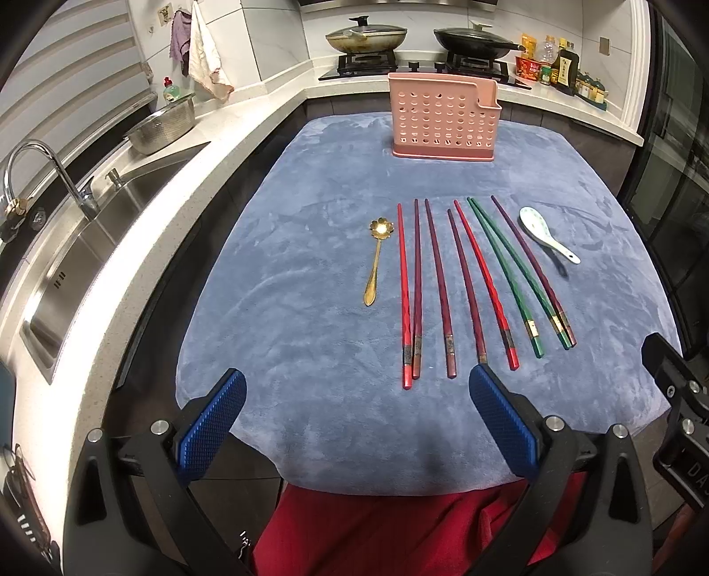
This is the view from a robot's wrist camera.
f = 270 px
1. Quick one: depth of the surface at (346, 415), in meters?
about 0.216 m
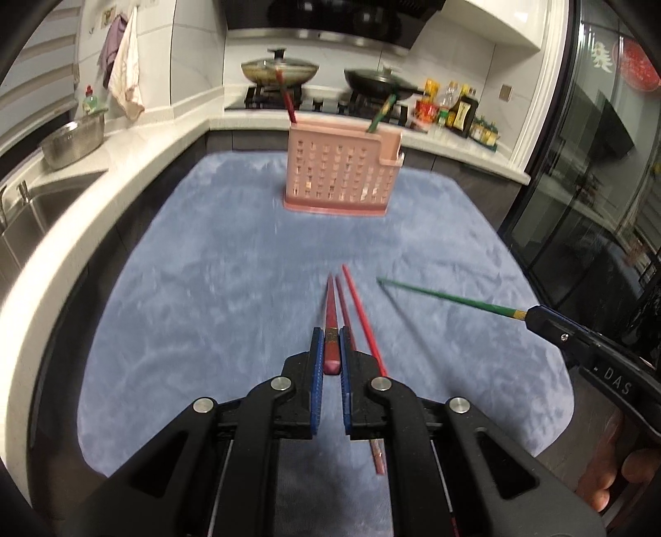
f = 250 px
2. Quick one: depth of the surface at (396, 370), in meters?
about 0.252 m
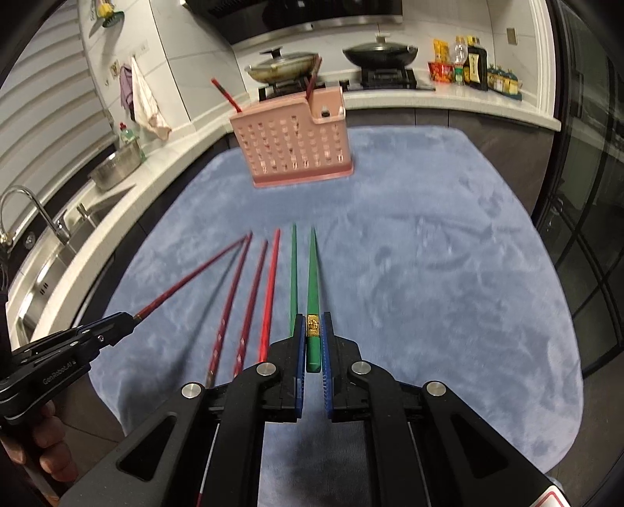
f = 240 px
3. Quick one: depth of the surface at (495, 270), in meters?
about 0.214 m
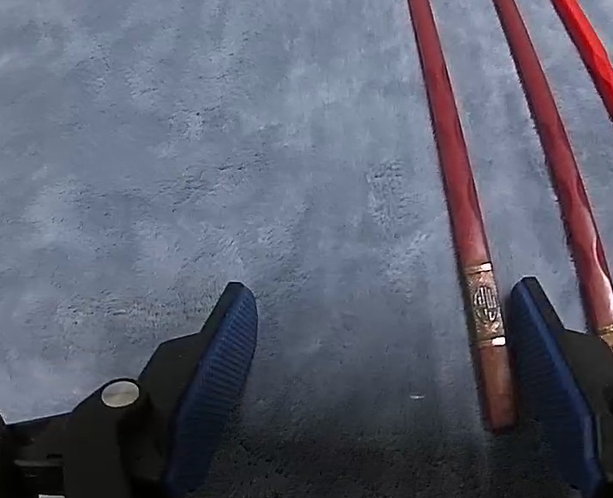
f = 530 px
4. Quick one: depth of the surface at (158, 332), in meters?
about 0.127 m
